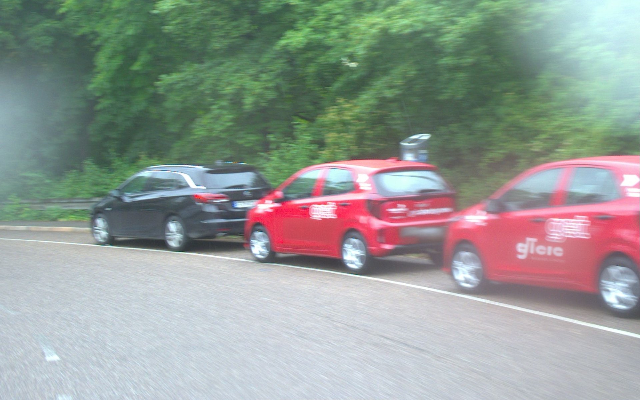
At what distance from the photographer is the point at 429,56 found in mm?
20584

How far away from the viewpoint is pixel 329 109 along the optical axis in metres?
28.4

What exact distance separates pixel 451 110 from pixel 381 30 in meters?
2.35

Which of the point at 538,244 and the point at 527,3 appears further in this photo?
the point at 527,3

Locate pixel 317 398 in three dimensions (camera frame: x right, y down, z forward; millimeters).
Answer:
(-6, 1361, 7722)

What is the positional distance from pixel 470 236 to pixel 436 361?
392cm

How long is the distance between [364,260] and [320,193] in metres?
1.40

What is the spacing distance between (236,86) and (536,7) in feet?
27.3

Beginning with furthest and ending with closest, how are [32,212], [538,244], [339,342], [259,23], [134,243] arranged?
[32,212] > [259,23] > [134,243] > [538,244] > [339,342]

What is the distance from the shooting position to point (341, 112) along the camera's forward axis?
23800 mm

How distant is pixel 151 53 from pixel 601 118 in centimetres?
1948

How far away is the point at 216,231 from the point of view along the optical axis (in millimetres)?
18872

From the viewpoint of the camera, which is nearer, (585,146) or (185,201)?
(585,146)

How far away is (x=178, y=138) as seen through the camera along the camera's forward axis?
3223 centimetres

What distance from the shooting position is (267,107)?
2454cm

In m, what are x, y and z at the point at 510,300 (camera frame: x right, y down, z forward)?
(2.02, 1.09, 11.98)

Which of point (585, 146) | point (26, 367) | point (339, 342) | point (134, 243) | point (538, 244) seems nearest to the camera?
point (26, 367)

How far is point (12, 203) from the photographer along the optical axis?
3180 centimetres

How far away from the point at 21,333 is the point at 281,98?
1475 cm

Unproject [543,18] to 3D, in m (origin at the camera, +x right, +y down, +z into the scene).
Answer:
(3.61, -2.81, 18.23)

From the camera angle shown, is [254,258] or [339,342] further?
[254,258]

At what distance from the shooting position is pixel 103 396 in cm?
789

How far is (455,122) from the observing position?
2119 cm
